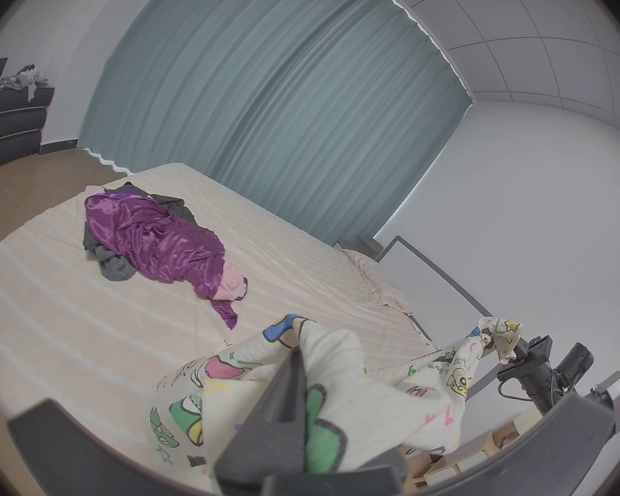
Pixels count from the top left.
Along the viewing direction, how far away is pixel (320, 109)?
about 1.38 m
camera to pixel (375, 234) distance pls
about 2.15 m
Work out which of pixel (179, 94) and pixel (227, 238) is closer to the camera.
pixel (227, 238)
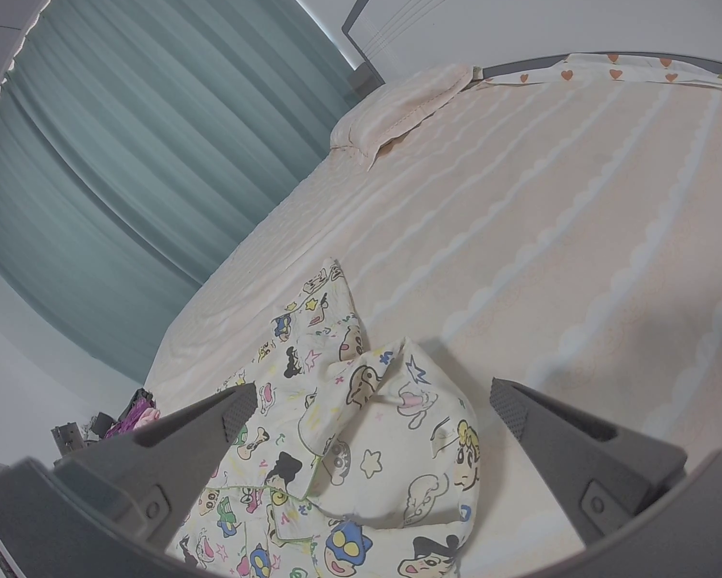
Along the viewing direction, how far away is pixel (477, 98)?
about 0.44 m
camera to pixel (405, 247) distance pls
about 0.31 m
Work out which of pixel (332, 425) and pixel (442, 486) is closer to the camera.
pixel (442, 486)
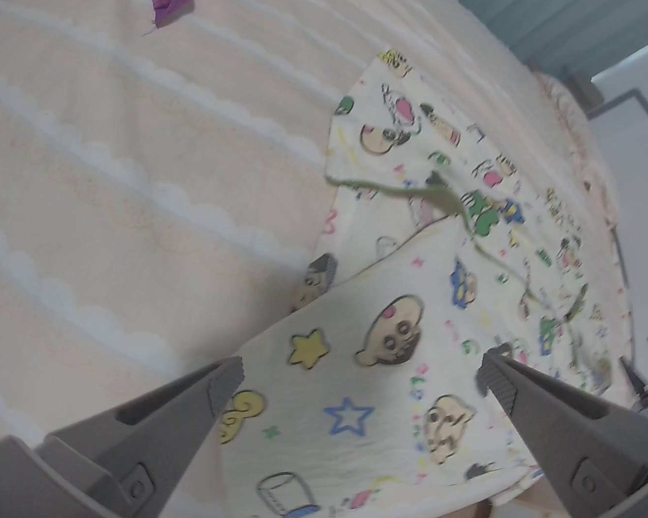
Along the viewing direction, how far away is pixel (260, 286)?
about 0.14 m
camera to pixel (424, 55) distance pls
about 0.29 m
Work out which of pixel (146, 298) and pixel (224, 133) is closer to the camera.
pixel (146, 298)
